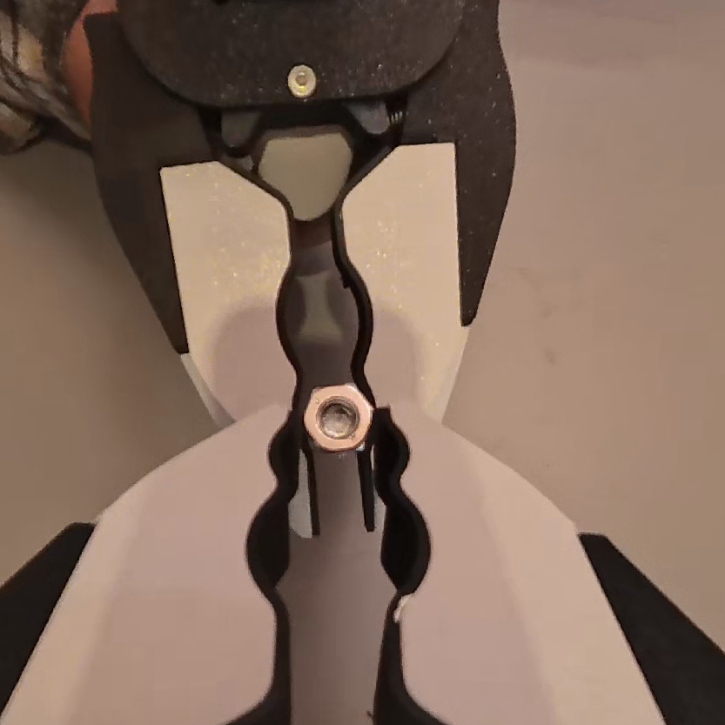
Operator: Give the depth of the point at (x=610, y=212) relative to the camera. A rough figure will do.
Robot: Around 31 centimeters
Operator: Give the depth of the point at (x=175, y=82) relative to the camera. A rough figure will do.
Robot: Around 15 centimeters
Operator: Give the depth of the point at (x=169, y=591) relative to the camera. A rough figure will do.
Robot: Around 8 centimeters
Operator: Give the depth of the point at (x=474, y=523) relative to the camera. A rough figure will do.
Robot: Around 9 centimeters
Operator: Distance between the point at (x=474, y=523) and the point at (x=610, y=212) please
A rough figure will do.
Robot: Around 24 centimeters
